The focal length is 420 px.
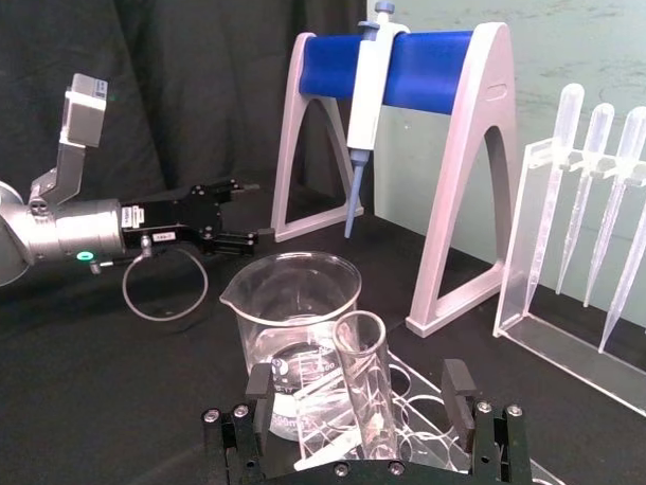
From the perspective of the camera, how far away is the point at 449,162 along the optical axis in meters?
0.359

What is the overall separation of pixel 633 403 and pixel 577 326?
0.100 metres

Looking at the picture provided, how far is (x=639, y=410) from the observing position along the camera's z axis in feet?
1.037

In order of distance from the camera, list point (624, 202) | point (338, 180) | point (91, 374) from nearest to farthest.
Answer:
point (91, 374)
point (624, 202)
point (338, 180)

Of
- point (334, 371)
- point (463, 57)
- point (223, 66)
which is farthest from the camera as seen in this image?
point (223, 66)

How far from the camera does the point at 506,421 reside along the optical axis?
13.3cm

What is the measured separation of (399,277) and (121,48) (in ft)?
1.975

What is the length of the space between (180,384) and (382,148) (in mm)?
795

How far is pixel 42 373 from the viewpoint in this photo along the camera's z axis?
0.395 meters

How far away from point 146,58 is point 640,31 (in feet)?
2.530

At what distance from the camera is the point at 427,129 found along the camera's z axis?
0.900 m

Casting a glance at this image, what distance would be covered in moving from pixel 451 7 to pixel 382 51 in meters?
0.484

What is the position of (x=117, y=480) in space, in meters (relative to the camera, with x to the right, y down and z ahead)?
(-0.148, 0.171, 0.296)

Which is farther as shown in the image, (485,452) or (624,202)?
(624,202)

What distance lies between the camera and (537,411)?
0.327 metres

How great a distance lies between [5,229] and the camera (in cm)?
36.7

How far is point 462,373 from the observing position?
152mm

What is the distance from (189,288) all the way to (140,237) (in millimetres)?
117

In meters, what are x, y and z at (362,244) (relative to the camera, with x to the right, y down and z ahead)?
(0.057, 0.002, 0.599)

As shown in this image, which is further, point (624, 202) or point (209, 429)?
point (624, 202)

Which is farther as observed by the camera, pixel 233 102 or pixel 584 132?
pixel 233 102

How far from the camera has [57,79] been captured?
675 mm

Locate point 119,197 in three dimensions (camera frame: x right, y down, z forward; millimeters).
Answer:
(-389, -86, 796)
